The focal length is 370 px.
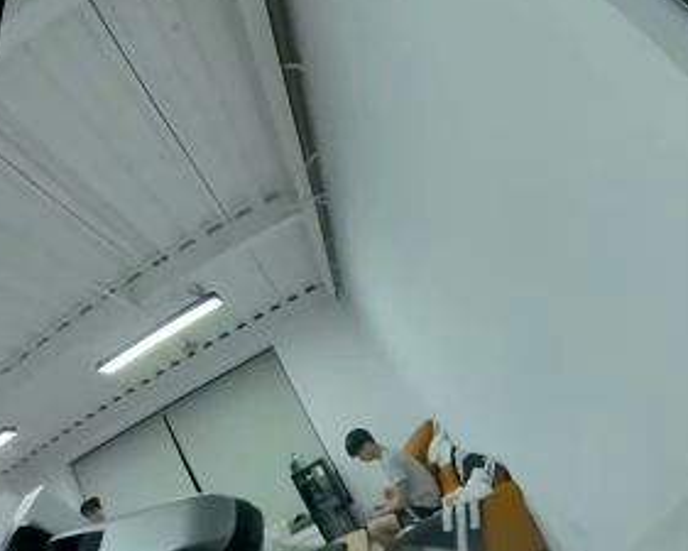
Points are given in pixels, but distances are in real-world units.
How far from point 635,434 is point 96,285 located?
2.916 metres

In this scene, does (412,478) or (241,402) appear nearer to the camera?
(412,478)

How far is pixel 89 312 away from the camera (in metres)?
2.499

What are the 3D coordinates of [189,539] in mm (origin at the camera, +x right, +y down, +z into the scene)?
(-49, 77, 90)

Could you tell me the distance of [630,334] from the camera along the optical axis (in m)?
0.544

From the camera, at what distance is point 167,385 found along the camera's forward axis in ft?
12.291

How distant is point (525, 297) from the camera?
2.808 feet

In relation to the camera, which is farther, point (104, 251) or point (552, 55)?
point (104, 251)

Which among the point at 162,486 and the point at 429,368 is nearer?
the point at 429,368

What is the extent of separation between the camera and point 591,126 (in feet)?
1.584

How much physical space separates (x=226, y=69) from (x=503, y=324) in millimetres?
1643

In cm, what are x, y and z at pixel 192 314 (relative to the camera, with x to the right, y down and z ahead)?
(-112.3, 25.8, 267.3)

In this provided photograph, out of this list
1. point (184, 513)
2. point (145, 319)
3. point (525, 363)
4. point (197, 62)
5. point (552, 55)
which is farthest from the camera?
point (145, 319)

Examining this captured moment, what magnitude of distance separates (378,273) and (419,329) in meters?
0.479

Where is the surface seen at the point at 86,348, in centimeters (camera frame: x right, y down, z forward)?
(-219.2, 51.9, 281.5)

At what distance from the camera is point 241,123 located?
6.593 ft

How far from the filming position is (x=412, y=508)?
80.48 inches

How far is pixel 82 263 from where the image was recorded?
2.148 metres

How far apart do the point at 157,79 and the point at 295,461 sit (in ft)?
11.048

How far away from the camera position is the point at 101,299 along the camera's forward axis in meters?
2.520

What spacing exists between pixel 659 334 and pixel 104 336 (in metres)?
3.466

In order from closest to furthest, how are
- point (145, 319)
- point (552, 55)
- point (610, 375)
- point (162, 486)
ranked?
point (552, 55) < point (610, 375) < point (145, 319) < point (162, 486)

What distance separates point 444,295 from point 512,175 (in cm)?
74.0
